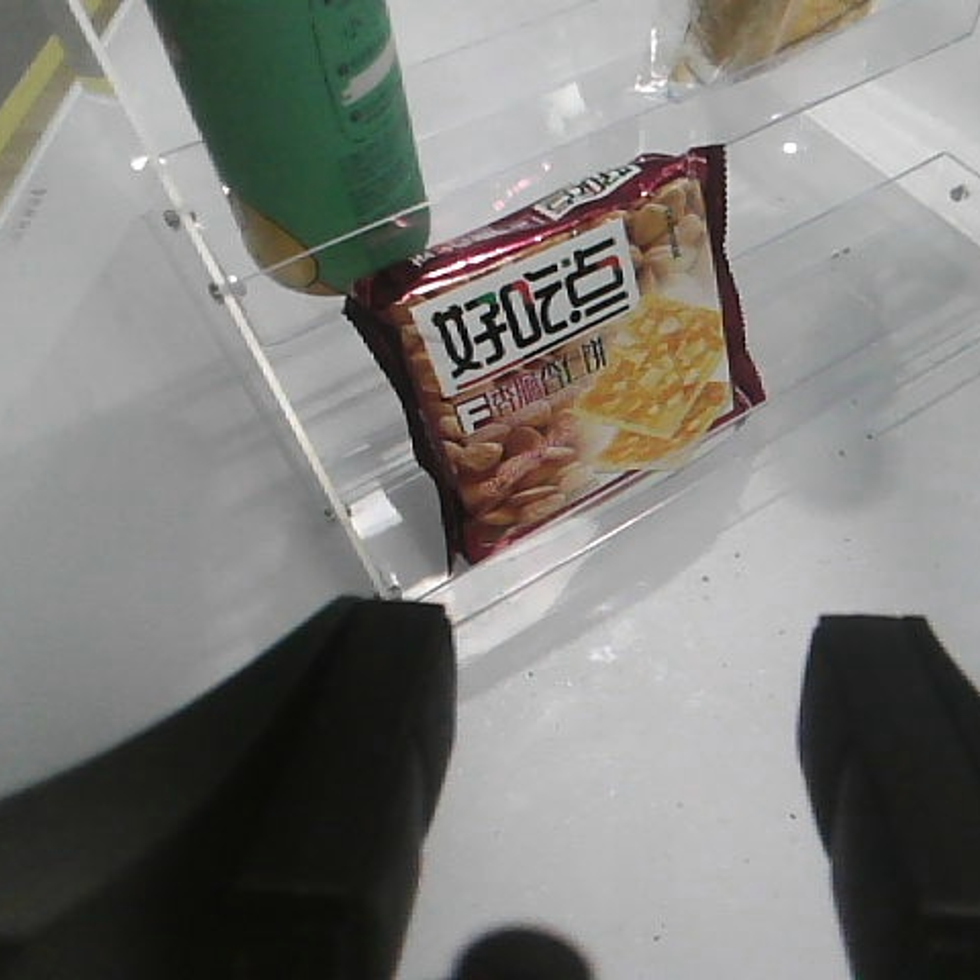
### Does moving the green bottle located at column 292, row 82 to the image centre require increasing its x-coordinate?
yes

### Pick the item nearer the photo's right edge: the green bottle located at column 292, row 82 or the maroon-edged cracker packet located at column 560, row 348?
the maroon-edged cracker packet

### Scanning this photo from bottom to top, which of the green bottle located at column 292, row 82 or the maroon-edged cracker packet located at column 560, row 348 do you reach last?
the green bottle

